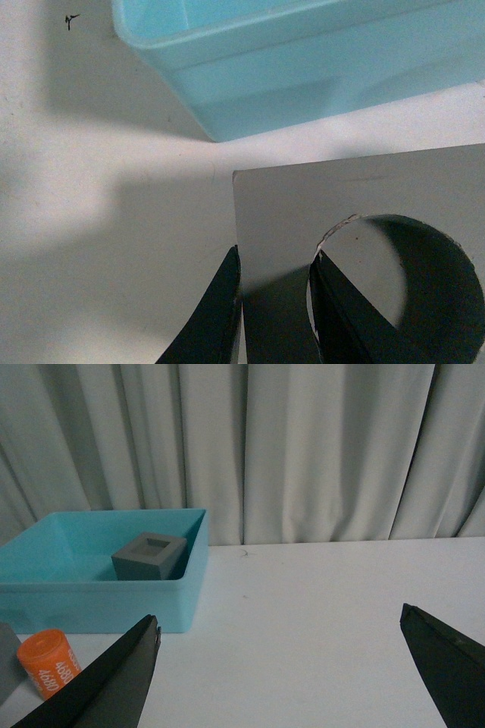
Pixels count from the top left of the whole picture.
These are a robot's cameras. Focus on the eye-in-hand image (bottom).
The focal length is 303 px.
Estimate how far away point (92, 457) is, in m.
0.57
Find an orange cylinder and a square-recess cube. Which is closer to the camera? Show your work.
Orange cylinder: at (49, 663), depth: about 32.3 cm
Square-recess cube: at (150, 555), depth: about 49.7 cm
Compare the depths: 32.3 < 49.7
Closer to the camera: orange cylinder
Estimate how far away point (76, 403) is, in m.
0.52
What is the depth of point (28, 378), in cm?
48.4
